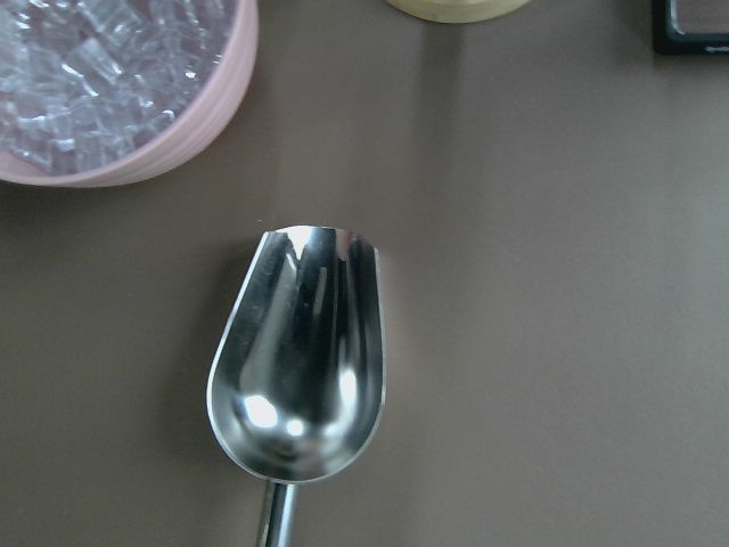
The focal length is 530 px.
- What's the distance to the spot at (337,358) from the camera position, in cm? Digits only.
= 30
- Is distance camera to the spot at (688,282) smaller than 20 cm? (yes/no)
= no
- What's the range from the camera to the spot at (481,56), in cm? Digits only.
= 33
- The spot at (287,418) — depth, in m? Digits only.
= 0.30
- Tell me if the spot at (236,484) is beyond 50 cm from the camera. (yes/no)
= no
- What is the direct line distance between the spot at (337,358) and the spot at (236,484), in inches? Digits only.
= 4
